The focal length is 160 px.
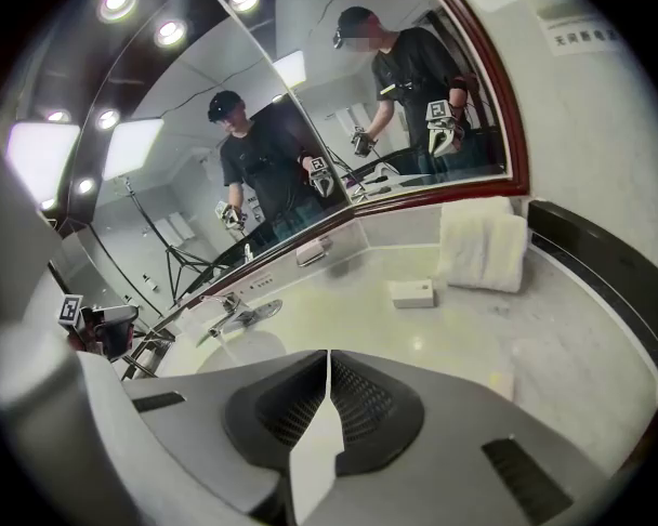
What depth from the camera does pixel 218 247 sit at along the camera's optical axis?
1.935 m

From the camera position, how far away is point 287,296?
1.603ft

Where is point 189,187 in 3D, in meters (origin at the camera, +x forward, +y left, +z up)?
(1.539, 1.675, 0.917)

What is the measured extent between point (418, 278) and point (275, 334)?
351 millimetres

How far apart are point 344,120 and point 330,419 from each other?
7.650 ft

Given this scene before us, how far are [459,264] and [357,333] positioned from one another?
0.202 meters

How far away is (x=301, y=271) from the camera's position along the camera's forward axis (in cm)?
50.8

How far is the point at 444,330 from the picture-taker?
0.645ft

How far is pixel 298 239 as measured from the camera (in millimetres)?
455

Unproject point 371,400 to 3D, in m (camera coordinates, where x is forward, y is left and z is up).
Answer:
(0.061, -0.020, -0.064)

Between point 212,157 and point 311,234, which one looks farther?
point 212,157

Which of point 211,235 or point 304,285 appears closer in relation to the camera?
point 304,285

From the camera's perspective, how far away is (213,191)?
161.6 centimetres

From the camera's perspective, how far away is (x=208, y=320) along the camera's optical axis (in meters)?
0.640

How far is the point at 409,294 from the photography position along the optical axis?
0.251 m

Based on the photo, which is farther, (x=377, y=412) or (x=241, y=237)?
(x=241, y=237)

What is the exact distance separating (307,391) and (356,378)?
0.094 feet

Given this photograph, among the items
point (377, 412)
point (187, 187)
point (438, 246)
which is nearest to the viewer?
point (377, 412)

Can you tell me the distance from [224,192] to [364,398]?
2318 mm

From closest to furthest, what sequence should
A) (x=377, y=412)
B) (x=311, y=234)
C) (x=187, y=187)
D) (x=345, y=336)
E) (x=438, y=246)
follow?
(x=377, y=412) → (x=345, y=336) → (x=438, y=246) → (x=311, y=234) → (x=187, y=187)

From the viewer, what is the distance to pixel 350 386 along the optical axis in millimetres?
77

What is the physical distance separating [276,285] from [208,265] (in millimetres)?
648

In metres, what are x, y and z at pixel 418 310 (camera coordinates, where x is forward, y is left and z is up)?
(0.246, -0.149, -0.078)
